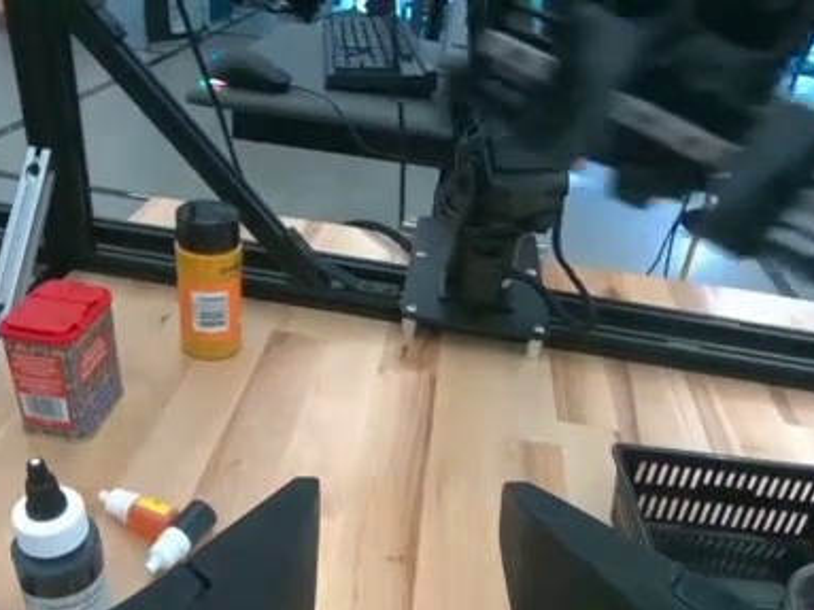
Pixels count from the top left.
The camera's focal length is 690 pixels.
Input: Euclidean distance, fingertips → the red box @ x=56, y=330? Use a full sentence.
Output: The straight-line distance between the gripper tips and the red box is 35.0 cm.
Input: Could you tell me the side and height adjustment to line the gripper up with the bottle @ x=56, y=545? Use a full sentence.
Output: The horizontal and vertical correction to target the bottle @ x=56, y=545 is 13.1 cm to the left and 9.8 cm down.
Input: Tell me the distance between the camera and the bottle @ x=56, y=545. Use a full sentence.
Output: The bottle @ x=56, y=545 is at a depth of 27.1 cm.
